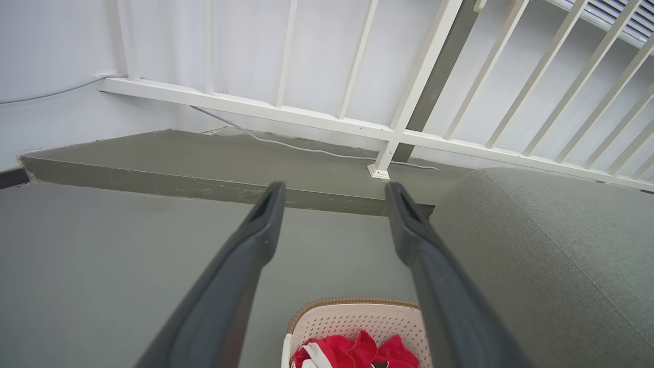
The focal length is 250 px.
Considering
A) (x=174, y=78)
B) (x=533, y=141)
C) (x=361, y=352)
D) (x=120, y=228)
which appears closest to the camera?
(x=361, y=352)

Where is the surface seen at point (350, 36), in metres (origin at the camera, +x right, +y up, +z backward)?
(0.085, 0.493, -0.871)

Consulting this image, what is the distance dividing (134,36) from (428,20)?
900 mm

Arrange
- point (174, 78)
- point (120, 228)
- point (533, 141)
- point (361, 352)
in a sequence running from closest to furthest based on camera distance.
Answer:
point (361, 352) → point (120, 228) → point (174, 78) → point (533, 141)

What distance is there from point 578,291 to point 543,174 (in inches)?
12.99

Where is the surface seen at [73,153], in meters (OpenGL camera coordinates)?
(-0.668, 0.062, -0.630)

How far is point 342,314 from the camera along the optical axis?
444mm

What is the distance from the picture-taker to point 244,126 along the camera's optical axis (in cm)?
97.0

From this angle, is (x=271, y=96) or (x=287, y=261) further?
(x=271, y=96)

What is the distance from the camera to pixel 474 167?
1.194 meters

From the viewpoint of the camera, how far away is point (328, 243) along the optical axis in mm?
703

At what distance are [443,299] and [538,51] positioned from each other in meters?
1.194

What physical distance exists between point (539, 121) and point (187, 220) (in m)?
1.325

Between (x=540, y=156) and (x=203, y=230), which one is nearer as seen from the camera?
(x=203, y=230)

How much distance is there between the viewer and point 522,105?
82.3 cm

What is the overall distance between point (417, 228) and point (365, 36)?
0.687 m

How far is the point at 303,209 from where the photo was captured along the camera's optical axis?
2.579 ft

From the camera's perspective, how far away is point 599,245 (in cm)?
39.9

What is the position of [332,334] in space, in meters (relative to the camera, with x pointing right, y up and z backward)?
(0.011, -0.302, -0.475)

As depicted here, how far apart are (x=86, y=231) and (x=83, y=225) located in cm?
2.4

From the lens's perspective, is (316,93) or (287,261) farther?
(316,93)

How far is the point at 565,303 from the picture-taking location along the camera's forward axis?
0.369 meters

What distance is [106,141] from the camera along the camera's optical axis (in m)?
0.704
